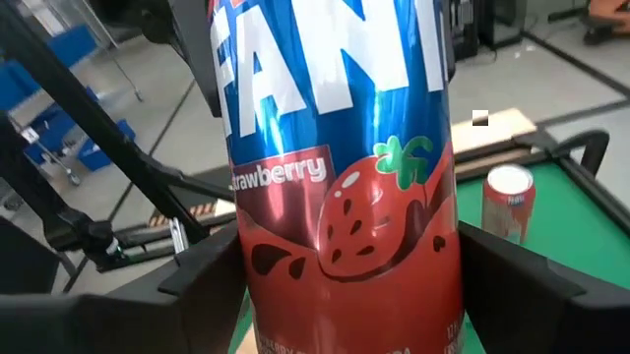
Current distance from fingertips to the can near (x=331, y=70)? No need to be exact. Approximately 6 centimeters
